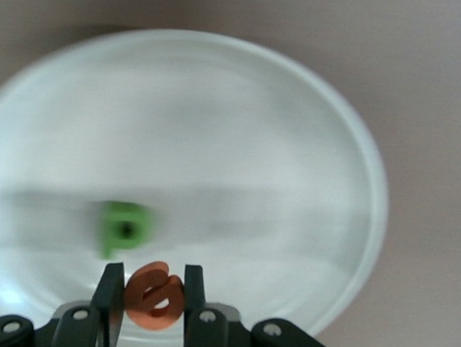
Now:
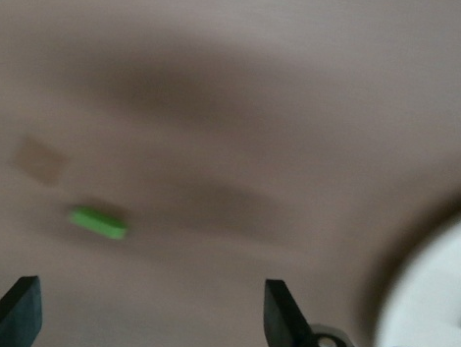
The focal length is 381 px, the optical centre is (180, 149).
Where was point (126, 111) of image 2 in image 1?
out of view
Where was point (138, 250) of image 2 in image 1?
out of view
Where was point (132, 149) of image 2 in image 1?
out of view
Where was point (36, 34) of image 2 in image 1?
out of view
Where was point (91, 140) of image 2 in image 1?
out of view
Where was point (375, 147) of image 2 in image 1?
out of view
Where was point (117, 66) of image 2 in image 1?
out of view
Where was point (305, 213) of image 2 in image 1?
out of view
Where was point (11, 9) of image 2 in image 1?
out of view
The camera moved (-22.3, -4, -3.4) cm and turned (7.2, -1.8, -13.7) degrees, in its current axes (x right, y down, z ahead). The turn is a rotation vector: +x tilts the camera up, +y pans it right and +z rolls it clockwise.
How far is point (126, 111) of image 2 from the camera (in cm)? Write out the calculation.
In image 1: out of view, so can't triangulate
Depth: about 21.5 cm
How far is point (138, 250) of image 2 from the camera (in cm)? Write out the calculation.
In image 1: out of view, so can't triangulate
Depth: about 24.1 cm
